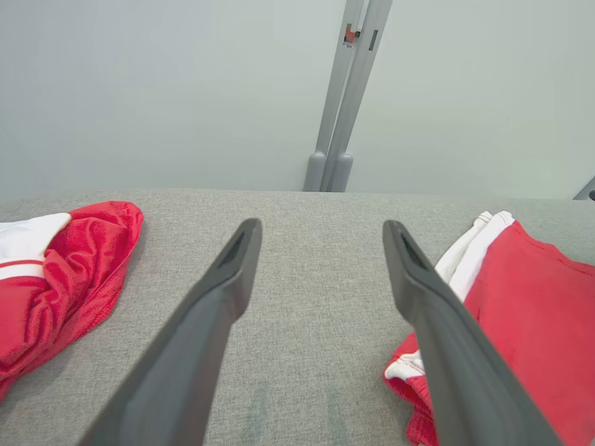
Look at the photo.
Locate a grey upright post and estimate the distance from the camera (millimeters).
[357, 93], 601 mm

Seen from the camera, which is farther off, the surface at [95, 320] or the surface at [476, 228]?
The surface at [476, 228]

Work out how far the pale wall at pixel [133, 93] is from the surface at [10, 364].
491 mm

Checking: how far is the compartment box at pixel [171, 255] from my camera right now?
I can't find the compartment box in this picture.

